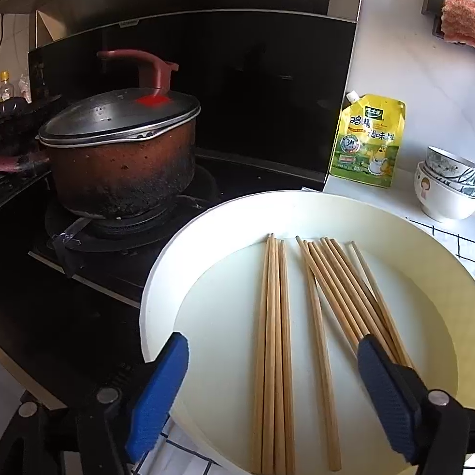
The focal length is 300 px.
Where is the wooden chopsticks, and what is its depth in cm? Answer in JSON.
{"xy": [274, 353], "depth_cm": 22.2}
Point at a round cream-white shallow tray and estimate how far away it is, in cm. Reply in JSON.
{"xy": [158, 276], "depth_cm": 20.3}
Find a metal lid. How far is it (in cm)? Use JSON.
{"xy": [105, 116], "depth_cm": 22.6}
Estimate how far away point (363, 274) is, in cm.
30.7
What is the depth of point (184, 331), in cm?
23.1
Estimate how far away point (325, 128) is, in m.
0.467
